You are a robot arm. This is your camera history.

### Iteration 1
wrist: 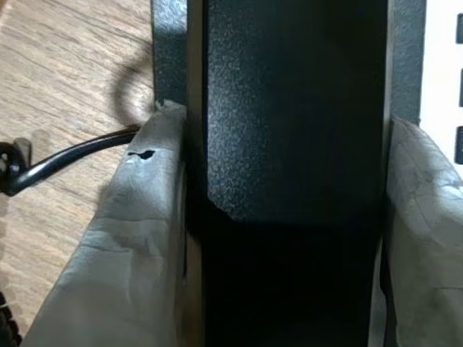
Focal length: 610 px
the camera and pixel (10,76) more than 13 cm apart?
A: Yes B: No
A

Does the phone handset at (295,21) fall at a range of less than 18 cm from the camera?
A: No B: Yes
B

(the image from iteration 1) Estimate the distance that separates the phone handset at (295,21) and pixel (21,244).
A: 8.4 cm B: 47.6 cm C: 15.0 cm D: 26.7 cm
C

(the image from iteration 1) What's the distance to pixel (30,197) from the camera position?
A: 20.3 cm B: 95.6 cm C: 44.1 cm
A


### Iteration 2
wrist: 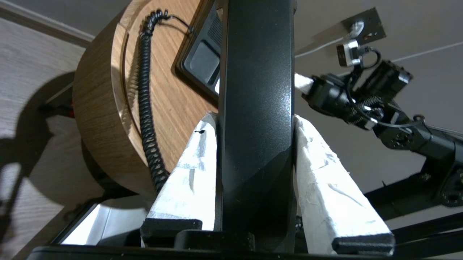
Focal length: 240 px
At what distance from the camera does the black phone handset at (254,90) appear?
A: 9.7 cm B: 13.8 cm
A

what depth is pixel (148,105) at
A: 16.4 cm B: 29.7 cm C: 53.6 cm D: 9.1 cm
B

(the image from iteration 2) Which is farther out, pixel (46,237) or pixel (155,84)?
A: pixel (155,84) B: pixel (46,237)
B


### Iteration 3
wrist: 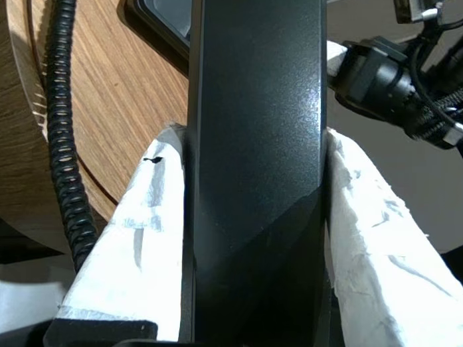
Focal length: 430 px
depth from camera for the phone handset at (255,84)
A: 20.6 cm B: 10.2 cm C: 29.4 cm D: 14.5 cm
B

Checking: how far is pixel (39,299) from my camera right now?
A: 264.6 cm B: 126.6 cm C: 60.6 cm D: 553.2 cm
C

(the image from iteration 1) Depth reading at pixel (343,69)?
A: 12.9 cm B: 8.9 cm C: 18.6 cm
B


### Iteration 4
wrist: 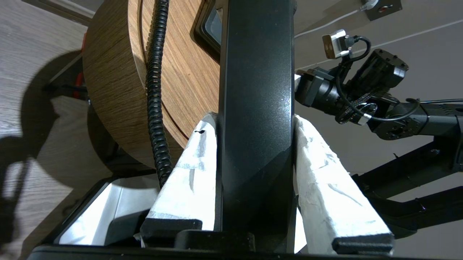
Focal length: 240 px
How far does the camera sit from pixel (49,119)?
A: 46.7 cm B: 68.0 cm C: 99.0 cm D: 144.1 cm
B

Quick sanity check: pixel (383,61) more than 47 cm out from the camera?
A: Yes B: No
B

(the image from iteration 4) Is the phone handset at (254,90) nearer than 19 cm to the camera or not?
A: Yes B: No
A

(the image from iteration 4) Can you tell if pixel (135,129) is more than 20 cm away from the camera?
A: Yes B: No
A

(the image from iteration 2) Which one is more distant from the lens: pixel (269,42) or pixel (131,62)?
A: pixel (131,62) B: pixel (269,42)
A

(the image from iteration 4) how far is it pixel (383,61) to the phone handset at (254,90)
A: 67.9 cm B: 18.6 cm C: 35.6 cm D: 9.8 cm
C

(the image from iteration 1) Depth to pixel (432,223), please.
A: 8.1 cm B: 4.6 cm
A

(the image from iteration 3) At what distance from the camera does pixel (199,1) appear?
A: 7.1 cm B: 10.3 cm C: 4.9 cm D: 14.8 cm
B

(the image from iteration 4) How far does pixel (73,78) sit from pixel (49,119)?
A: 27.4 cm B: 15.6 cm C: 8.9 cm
B

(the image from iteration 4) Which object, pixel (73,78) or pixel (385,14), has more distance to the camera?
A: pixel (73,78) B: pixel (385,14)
B

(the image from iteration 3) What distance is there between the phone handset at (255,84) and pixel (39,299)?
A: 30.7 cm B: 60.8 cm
B

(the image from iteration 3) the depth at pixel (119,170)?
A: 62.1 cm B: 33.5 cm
B

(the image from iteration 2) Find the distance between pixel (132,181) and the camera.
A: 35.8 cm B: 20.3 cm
A

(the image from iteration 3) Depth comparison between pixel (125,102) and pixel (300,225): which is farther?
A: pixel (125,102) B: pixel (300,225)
A

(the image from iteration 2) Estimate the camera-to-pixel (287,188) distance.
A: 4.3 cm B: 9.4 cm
B

